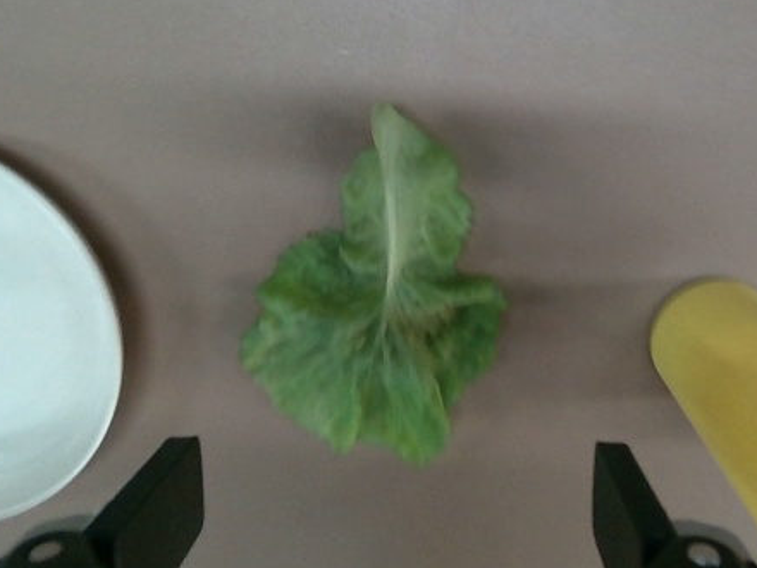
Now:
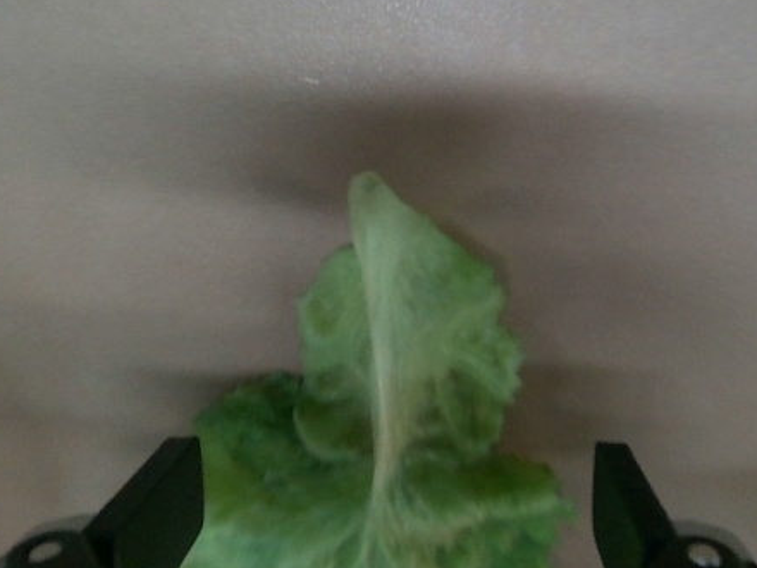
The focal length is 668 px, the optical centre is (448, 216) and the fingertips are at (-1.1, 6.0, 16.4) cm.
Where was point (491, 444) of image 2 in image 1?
[454, 260]
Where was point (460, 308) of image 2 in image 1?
[434, 177]
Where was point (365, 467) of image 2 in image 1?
[381, 278]
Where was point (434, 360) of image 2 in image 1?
[420, 208]
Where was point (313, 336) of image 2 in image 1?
[350, 201]
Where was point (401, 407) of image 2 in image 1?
[401, 236]
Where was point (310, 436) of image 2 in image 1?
[349, 259]
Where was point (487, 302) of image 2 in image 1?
[449, 174]
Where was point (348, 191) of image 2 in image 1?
[370, 111]
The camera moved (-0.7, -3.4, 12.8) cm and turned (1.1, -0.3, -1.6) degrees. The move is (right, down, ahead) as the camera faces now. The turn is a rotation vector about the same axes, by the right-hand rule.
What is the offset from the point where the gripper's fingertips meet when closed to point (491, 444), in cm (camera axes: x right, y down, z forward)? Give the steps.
In image 1: (454, 260)
Lens distortion: small
Without the rotation = (454, 260) rotated by (-1.1, 0.3, 1.6) degrees = (456, 273)
Parallax in y = 273 - 444 = -171 px
Pixels from centre = 273 - 216 = 57 px
Depth = (focal length * move down - pixels from centre * move ahead) / parallax = (668 * (-3.4) - 57 * 12.8) / (-171) = (-2271.2 - 729.6) / (-171) = -3000.8 / (-171) = 17.5 cm
Right of the camera = (x - centre x) * depth / focal length = (491 - 448) * 17.5 / 668 = 1.1 cm
Down from the camera = (y - centre y) * depth / focal length = (444 - 216) * 17.5 / 668 = 6.0 cm
Offset = (right, down, depth) - fingertips = (1.1, 6.0, 17.5) - (-1.1, 6.0, 16.4) = (2.2, 0.0, 1.1) cm
Between the fingers? maybe
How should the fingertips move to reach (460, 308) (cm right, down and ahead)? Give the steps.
In image 1: (434, 177)
Lens distortion: small
Without the rotation = (434, 177) rotated by (-1.1, 0.3, 1.6) degrees = (438, 190)
Parallax in y = 190 - 308 = -118 px
Pixels from centre = 190 - 216 = -26 px
Depth = (focal length * move down - pixels from centre * move ahead) / parallax = (668 * (-3.4) - (-26) * 12.8) / (-118) = (-2271.2 - (-332.8)) / (-118) = -1938.4 / (-118) = 16.4 cm
Right of the camera = (x - centre x) * depth / focal length = (460 - 448) * 16.4 / 668 = 0.3 cm
Down from the camera = (y - centre y) * depth / focal length = (308 - 216) * 16.4 / 668 = 2.3 cm
Offset = (right, down, depth) - fingertips = (0.3, 2.3, 16.4) - (-1.1, 6.0, 16.4) = (1.4, -3.7, 0.0) cm
Between the fingers? no
